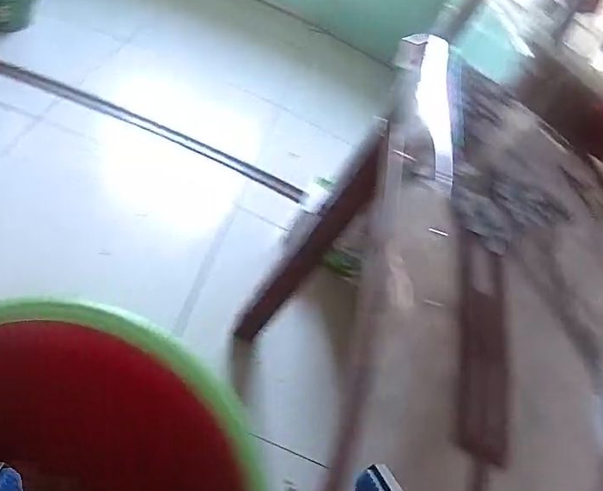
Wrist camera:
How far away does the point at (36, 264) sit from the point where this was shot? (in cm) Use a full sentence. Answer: The camera is separated from the point at (36, 264) by 102.5 cm.
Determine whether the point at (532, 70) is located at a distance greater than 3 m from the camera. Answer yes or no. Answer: No.
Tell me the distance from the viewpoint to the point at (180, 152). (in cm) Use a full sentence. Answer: The point at (180, 152) sits 145.7 cm from the camera.
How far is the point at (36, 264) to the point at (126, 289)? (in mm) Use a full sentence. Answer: A string stretched from the point at (36, 264) to the point at (126, 289) would measure 206 mm.
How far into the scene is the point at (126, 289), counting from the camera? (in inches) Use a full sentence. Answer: Relative to the camera, the point at (126, 289) sits at a depth of 43.0 in.
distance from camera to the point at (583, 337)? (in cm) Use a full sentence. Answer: In camera coordinates, the point at (583, 337) has a depth of 39.6 cm.
